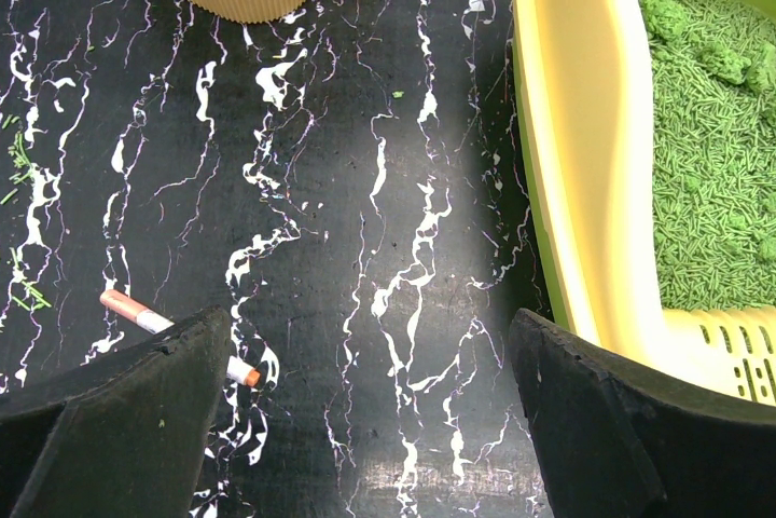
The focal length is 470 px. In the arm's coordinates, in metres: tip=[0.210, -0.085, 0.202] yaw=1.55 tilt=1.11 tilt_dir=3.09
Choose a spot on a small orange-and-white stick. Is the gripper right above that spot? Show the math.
Small orange-and-white stick: pixel (116, 301)
Going straight down, the gripper lands at: (353, 349)
Error right in the picture ~ -0.165 m
Error up in the picture ~ 0.031 m
Picture right, in the arm's axes = (cos(yaw), sin(yaw)) = (cos(1.55), sin(1.55)) = (0.021, 1.000)
Picture up, in the arm's axes = (-sin(yaw), cos(yaw)) = (-1.000, 0.021)
Move = error right * picture right + error up * picture up = -0.165 * (0.021, 1.000) + 0.031 * (-1.000, 0.021) = (-0.034, -0.164) m
Target = tip + move = (0.210, -0.085) + (-0.034, -0.164) = (0.176, -0.249) m
Length of the move = sqrt((-0.034)**2 + (-0.164)**2) = 0.167 m
Lined up (within 0.02 m)? 0.167 >= 0.02, so no
